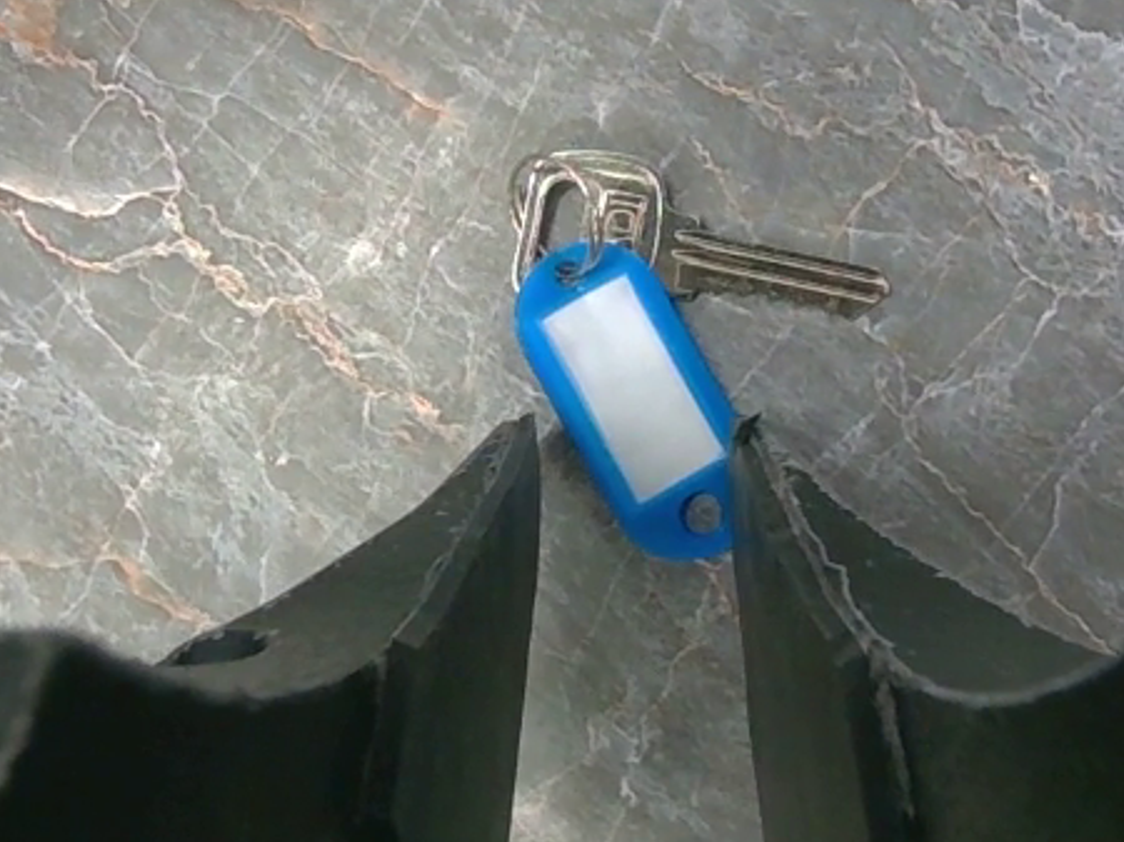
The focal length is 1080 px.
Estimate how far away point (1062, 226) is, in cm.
15.4
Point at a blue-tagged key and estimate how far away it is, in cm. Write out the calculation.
Pixel: (623, 373)
Endpoints: (555, 253), (724, 550)
Span in the image = √((724 - 555)² + (550 - 253)²) = 342 px
Real span ≈ 4.8 cm
Distance = focal length × real span / span in the image = 1080 × 4.8 / 342 = 15.2 cm
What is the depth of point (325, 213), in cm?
16.2
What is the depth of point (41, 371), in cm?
16.5
